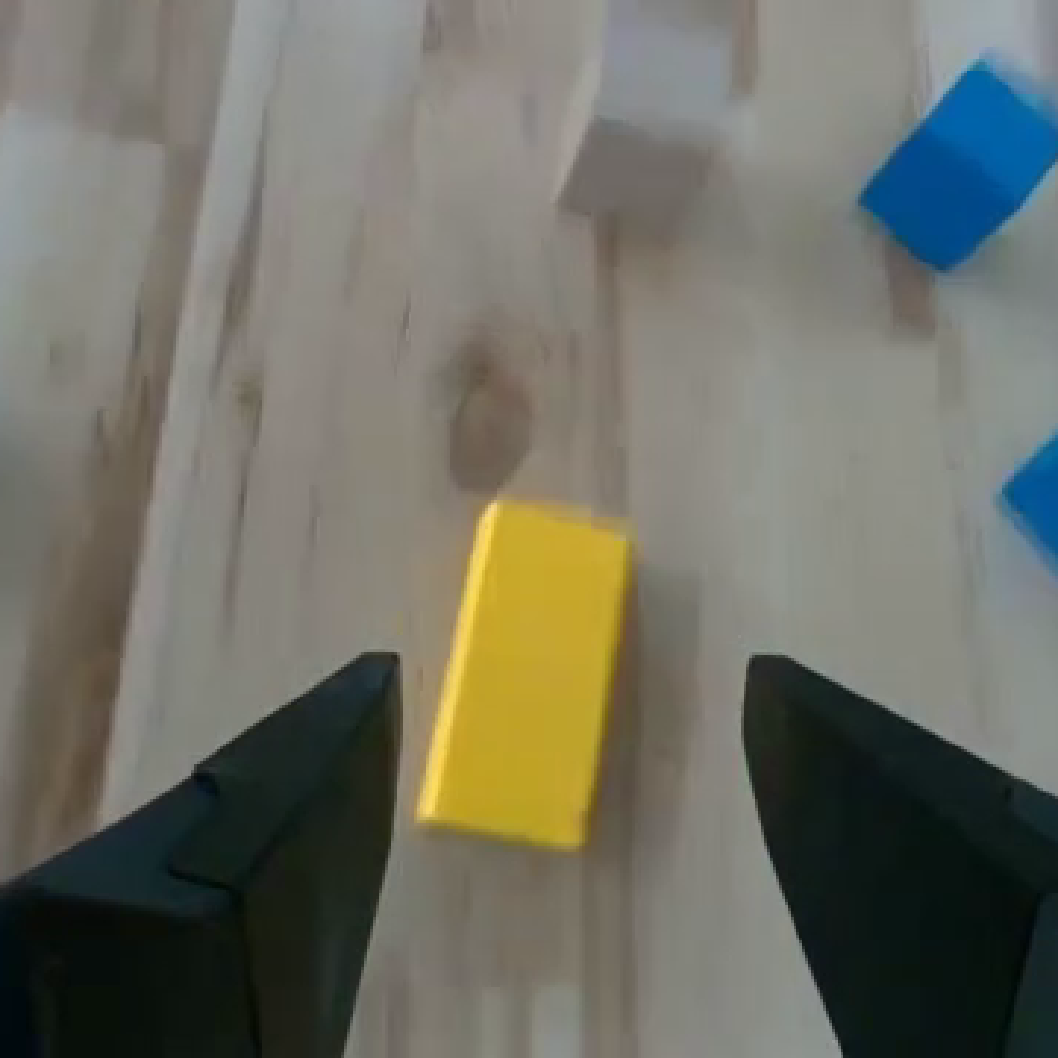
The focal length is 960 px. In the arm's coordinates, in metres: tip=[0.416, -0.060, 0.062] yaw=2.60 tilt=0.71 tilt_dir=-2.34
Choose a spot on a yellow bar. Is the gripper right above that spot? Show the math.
Yellow bar: at (527, 674)
Spot straight below the gripper: (495, 762)
Error right in the picture ≈ 0.006 m
Error up in the picture ≈ 0.015 m
Picture right, in the arm's axes = (cos(yaw), sin(yaw)) = (cos(2.60), sin(2.60)) = (-0.857, 0.516)
Picture up, in the arm's axes = (-sin(yaw), cos(yaw)) = (-0.516, -0.857)
Move = error right × picture right + error up × picture up = 0.006 × (-0.857, 0.516) + 0.015 × (-0.516, -0.857) = (-0.013, -0.010) m
Target = tip + move = (0.416, -0.060) + (-0.013, -0.010) = (0.403, -0.070) m
Distance to move = √((-0.013)² + (-0.010)²) = 0.016 m
Lined up (within 0.02 m)? 0.016 < 0.02, so yes
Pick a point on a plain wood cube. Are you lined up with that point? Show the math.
Plain wood cube: at (650, 142)
Spot straight below the gripper: (495, 762)
Error right in the picture ≈ 0.031 m
Error up in the picture ≈ 0.127 m
Picture right, in the arm's axes = (cos(yaw), sin(yaw)) = (cos(2.60), sin(2.60)) = (-0.857, 0.516)
Picture up, in the arm's axes = (-sin(yaw), cos(yaw)) = (-0.516, -0.857)
Move = error right × picture right + error up × picture up = 0.031 × (-0.857, 0.516) + 0.127 × (-0.516, -0.857) = (-0.092, -0.093) m
Target = tip + move = (0.416, -0.060) + (-0.092, -0.093) = (0.324, -0.153) m
Distance to move = √((-0.092)² + (-0.093)²) = 0.131 m
Lined up (within 0.02 m)? 0.131 ≥ 0.02, so no
